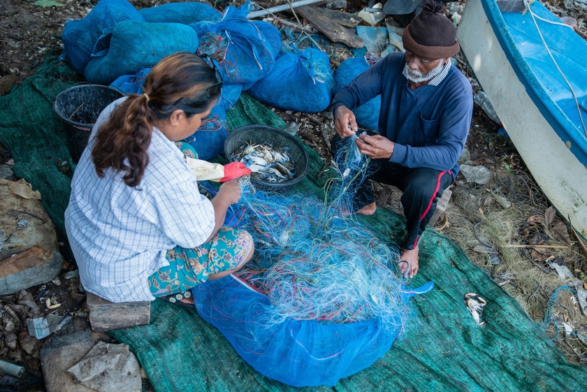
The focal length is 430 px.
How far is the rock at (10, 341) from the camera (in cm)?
231.6
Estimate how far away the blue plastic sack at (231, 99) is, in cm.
396.3
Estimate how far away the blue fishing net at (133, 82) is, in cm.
336.9
